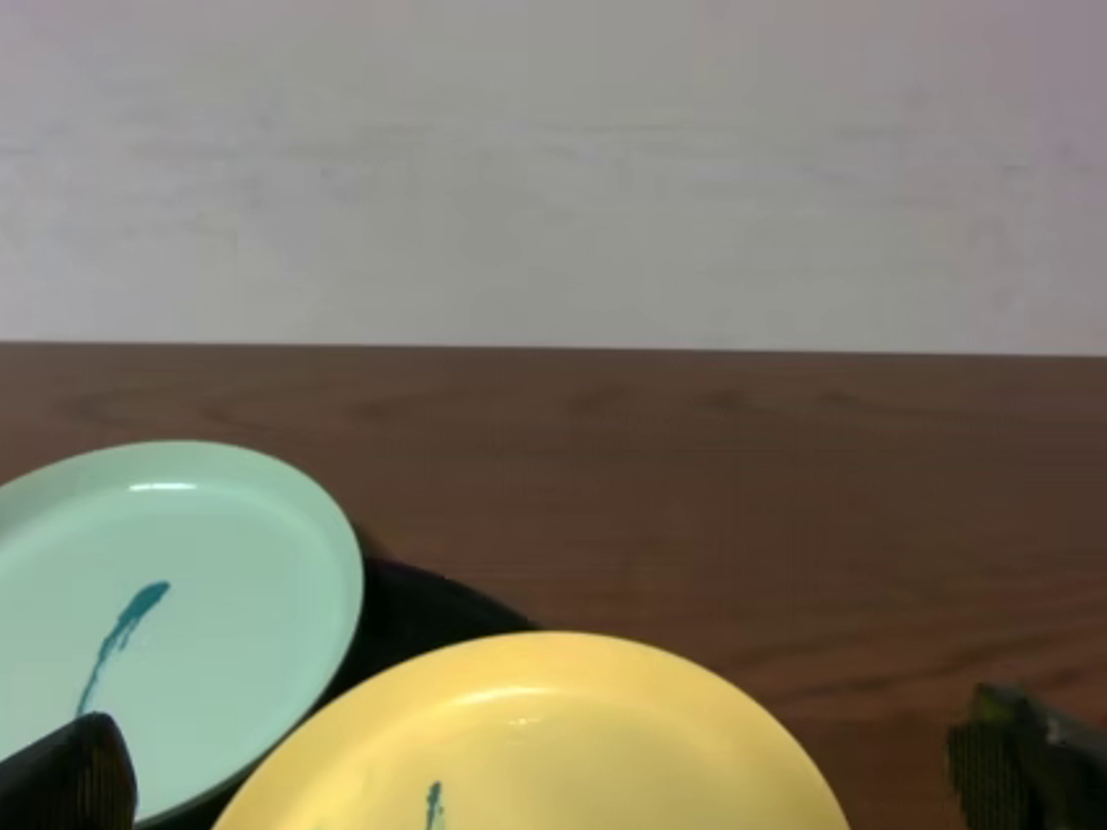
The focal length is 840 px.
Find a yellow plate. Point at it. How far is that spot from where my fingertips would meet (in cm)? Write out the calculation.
Where the fingertips would meet: at (518, 770), depth ≈ 9.5 cm
Yellow plate: at (547, 784), depth ≈ 26.6 cm
Forward = object depth − fingertip depth = 26.6 − 9.5 = 17.1 cm
Right of the fingertips ≈ 0.9 cm
Down from the fingertips ≈ 6.7 cm
Straight-line distance = √(forward² + right² + down²) = √(17.1² + 0.9² + 6.7²) = 18.4 cm
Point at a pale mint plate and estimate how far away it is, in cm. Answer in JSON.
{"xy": [133, 590], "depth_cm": 33.7}
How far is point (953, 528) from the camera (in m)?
0.415
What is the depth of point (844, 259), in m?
0.577
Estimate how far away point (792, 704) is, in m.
0.318
